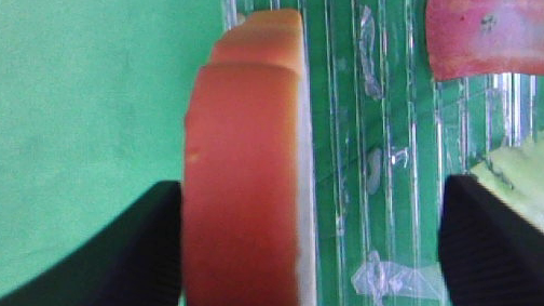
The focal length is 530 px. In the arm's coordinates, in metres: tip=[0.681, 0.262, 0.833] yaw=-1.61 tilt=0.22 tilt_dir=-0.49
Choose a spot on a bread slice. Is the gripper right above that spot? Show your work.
Bread slice: at (243, 197)
Spot straight below the gripper: (282, 112)
Gap right in the picture ≈ -0.015 m
Gap up in the picture ≈ 0.016 m (as if seen from straight overhead; perspective puts the point's pixel below the landing spot)
Picture right, in the arm's axes = (cos(yaw), sin(yaw)) = (cos(-1.61), sin(-1.61)) = (-0.039, -0.999)
Picture up, in the arm's axes = (-sin(yaw), cos(yaw)) = (0.999, -0.039)
Move = gap right × picture right + gap up × picture up = -0.015 × (-0.039, -0.999) + 0.016 × (0.999, -0.039) = (0.017, 0.014) m
Target = tip + move = (0.681, 0.262) + (0.017, 0.014) = (0.698, 0.276) m
Distance to move = √(0.017² + 0.014²) = 0.022 m
Lined up (within 0.02 m)? 0.022 ≥ 0.02, so no
